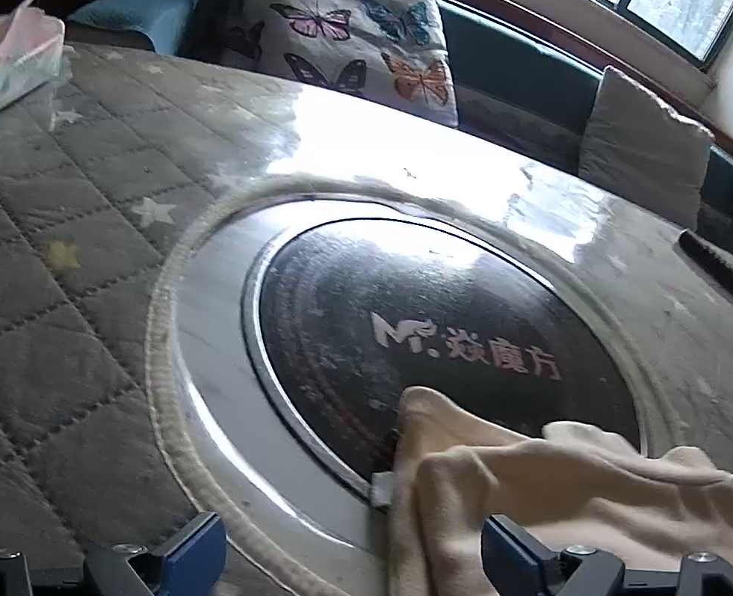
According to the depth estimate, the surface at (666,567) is 19 centimeters from the camera.
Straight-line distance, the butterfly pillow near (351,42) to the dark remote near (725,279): 116 centimeters.
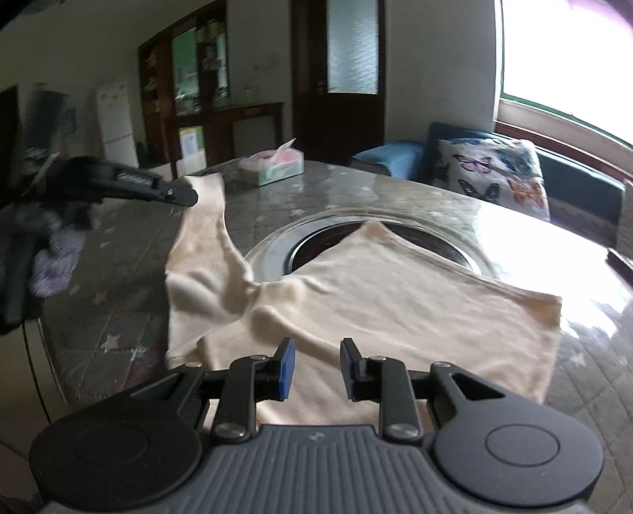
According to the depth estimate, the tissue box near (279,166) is 59 centimeters from the camera.
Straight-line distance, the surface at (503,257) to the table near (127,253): 56 centimeters.
